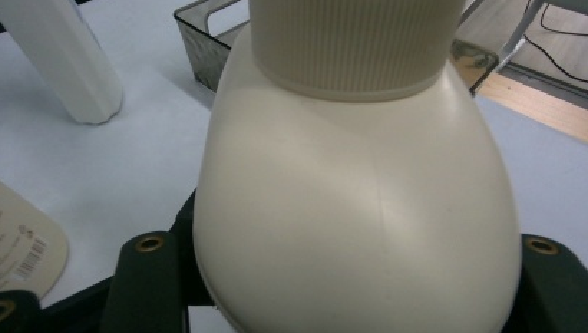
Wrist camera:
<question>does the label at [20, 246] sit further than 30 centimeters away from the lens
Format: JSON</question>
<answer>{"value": false}</answer>
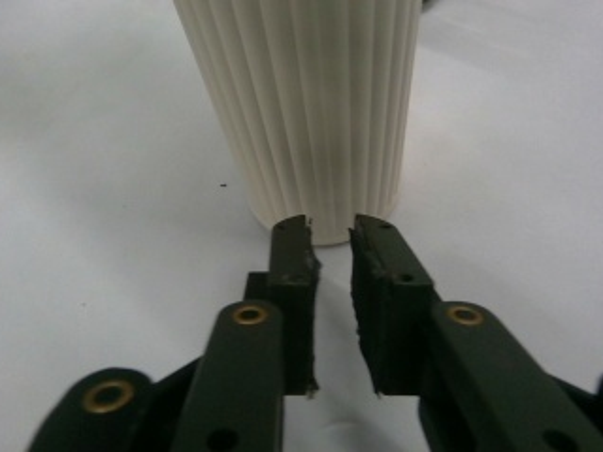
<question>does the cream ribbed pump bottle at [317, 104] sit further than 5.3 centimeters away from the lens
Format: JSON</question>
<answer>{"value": true}</answer>
